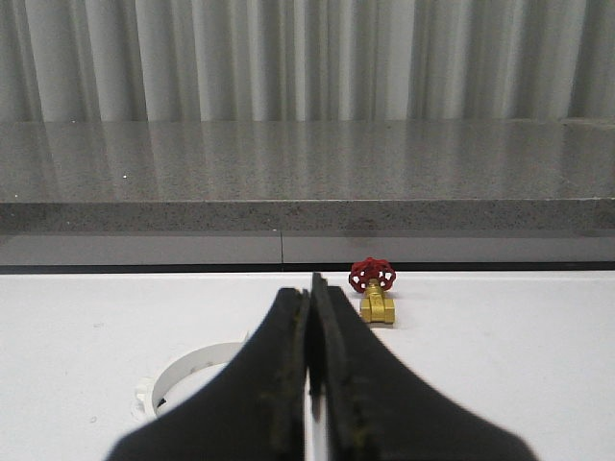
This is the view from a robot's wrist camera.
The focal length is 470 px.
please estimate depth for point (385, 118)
1111 mm

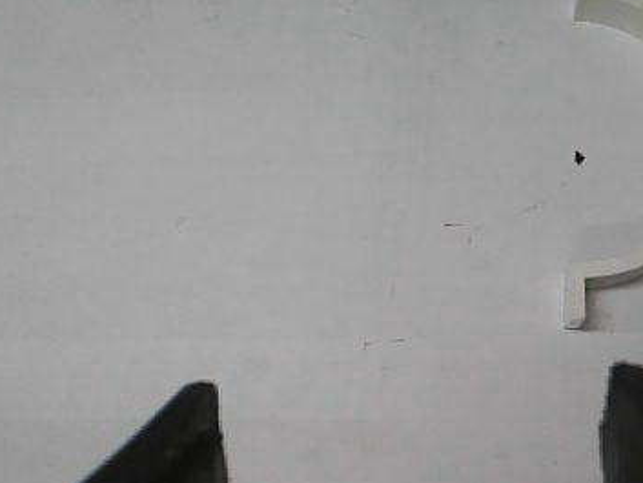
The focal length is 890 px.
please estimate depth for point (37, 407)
354 mm

